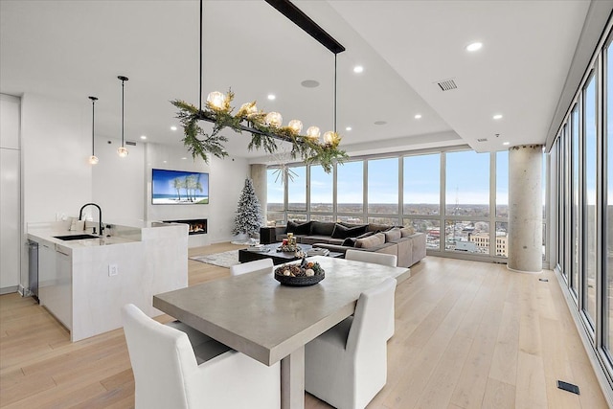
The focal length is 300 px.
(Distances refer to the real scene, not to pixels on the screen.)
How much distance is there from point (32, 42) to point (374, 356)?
4207mm

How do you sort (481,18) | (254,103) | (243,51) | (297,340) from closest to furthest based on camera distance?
(297,340) → (481,18) → (254,103) → (243,51)

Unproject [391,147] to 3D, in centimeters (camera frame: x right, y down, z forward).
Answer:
(211, -140, 741)

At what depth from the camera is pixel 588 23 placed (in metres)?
1.98

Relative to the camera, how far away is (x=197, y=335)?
1.86 metres

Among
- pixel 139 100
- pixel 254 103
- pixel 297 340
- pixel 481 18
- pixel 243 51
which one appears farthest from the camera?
pixel 139 100

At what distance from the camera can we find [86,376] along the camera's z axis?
7.72ft

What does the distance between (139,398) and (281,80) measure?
136 inches

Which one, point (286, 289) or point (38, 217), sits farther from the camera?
point (38, 217)

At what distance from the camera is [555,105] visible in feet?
12.2

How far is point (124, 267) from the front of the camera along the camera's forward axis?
3.24 meters

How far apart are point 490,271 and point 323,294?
17.6ft

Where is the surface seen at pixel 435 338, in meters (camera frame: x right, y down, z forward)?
(1.30, 1.36, 3.01)

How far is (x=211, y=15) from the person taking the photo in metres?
2.47

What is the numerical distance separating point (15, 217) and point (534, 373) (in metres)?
6.51

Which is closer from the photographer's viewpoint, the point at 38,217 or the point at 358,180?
the point at 38,217

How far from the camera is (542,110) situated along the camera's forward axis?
153 inches

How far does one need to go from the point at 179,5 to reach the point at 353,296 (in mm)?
2556

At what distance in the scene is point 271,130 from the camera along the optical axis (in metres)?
2.62

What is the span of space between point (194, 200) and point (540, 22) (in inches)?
332

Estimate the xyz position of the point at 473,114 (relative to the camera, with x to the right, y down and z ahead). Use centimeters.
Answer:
(227, -122, 405)

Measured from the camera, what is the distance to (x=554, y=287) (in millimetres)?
4844

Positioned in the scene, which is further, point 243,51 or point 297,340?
point 243,51
